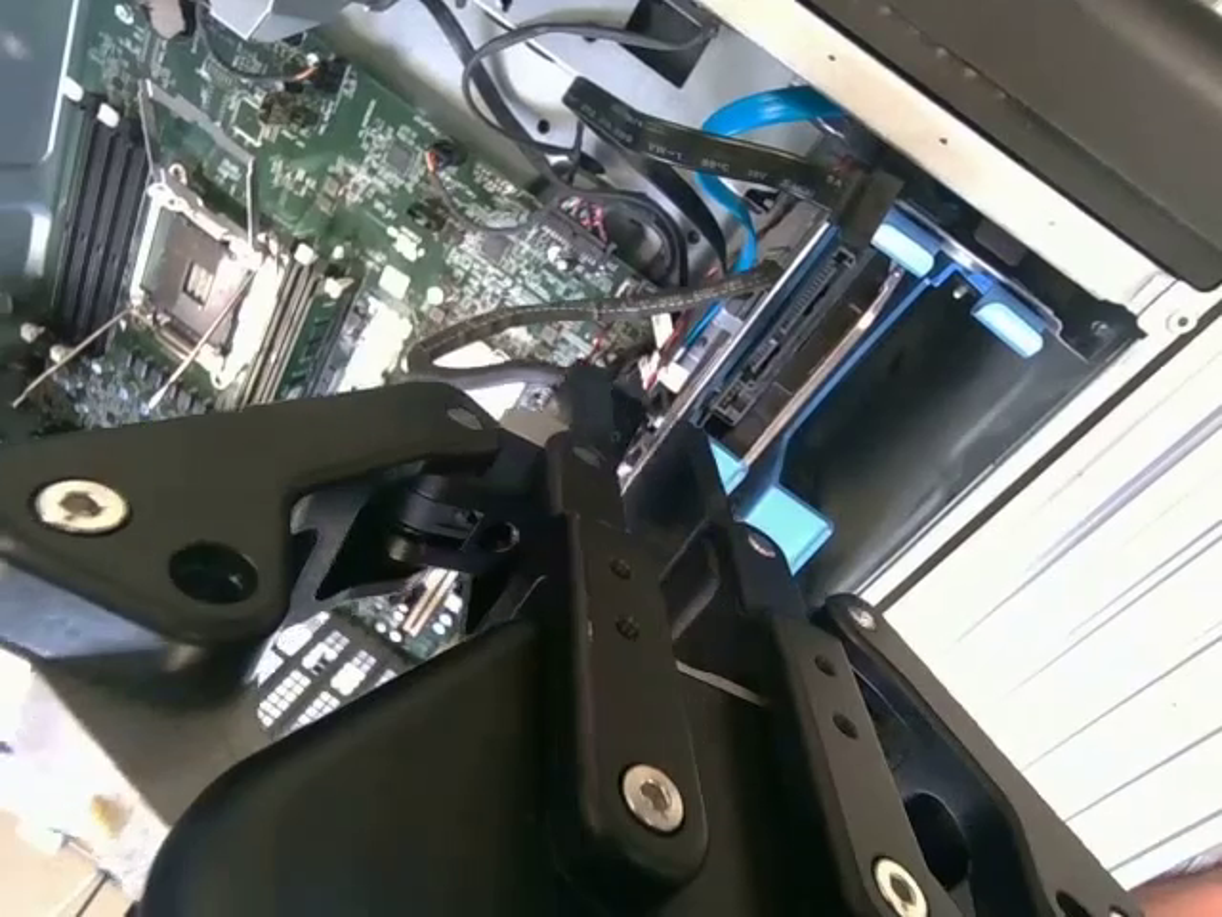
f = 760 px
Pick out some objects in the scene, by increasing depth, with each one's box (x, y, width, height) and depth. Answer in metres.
- black cable: [563, 76, 287, 132]; 0.147 m
- black cable: [462, 21, 252, 118]; 0.223 m
- black cable: [603, 138, 126, 131]; 0.314 m
- black cable: [605, 340, 50, 42]; 0.327 m
- green motherboard: [59, 2, 583, 424]; 0.356 m
- black RAM slot: [304, 290, 51, 105]; 0.378 m
- black RAM slot: [52, 99, 95, 243]; 0.390 m

